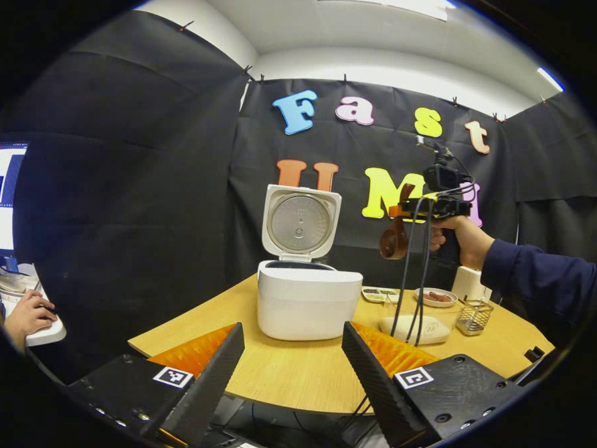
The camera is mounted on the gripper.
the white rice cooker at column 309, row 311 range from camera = 0.379 m
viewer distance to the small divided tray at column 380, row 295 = 0.718 m
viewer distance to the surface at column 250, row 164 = 1.042 m
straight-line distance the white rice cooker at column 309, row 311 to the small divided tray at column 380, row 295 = 0.458 m
